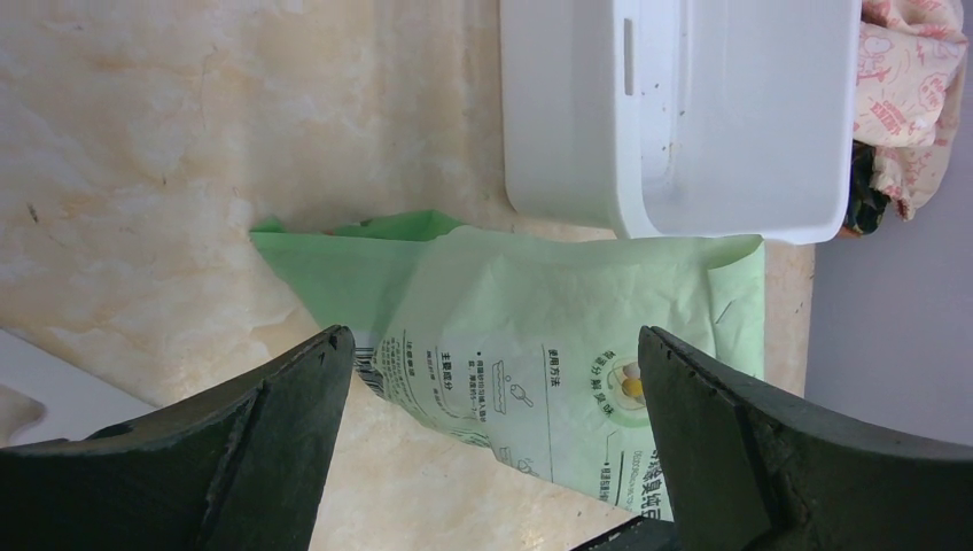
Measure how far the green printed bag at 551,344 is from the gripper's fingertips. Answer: 6.8 centimetres
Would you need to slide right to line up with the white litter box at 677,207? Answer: Yep
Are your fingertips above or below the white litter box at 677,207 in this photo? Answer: Below
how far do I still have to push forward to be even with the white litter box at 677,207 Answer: 30.3 centimetres
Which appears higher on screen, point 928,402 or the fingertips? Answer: The fingertips
